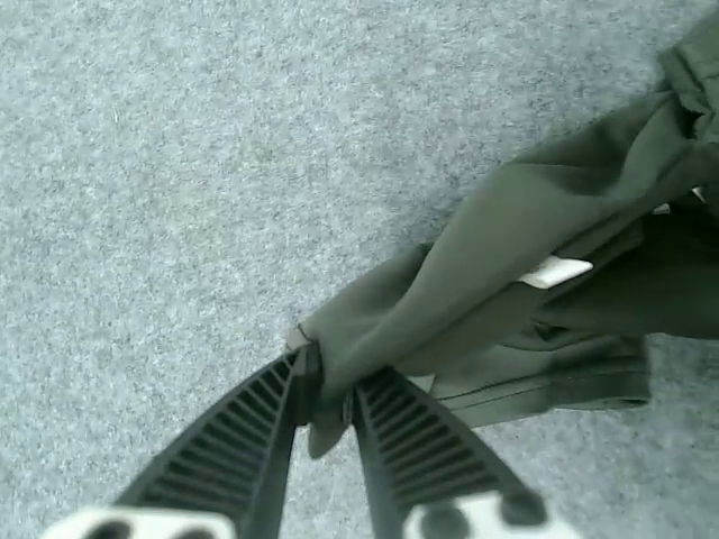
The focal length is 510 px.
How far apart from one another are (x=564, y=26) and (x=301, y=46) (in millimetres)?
145

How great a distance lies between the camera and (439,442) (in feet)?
0.31

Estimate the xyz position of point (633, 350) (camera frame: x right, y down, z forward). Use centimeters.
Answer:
(11.7, 3.4, 21.7)

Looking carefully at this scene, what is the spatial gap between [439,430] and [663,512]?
19.0 centimetres

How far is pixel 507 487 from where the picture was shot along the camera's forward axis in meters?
0.08

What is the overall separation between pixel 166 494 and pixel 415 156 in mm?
224

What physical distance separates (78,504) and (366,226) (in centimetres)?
24.7

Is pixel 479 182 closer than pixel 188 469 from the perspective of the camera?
No

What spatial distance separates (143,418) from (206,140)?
17.2 centimetres

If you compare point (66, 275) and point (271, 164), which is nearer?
point (271, 164)

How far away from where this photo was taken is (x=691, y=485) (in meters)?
0.22

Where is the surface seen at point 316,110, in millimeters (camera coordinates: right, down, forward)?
(-24, -92, 294)

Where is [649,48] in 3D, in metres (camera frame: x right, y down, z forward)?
(0.141, -0.107, 0.246)

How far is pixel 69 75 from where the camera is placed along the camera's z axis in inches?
13.90

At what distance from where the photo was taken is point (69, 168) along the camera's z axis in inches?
13.53

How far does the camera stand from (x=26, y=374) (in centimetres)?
33.5

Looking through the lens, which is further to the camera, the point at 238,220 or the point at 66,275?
the point at 66,275

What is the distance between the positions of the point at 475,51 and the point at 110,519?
26.9cm

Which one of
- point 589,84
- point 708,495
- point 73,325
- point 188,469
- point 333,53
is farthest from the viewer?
point 73,325

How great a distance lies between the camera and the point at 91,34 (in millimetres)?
351

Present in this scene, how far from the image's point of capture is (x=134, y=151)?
1.081ft

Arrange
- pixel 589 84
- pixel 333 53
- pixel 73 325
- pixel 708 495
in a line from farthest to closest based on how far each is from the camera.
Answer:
pixel 73 325
pixel 333 53
pixel 589 84
pixel 708 495

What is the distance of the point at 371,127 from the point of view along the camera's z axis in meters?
0.28
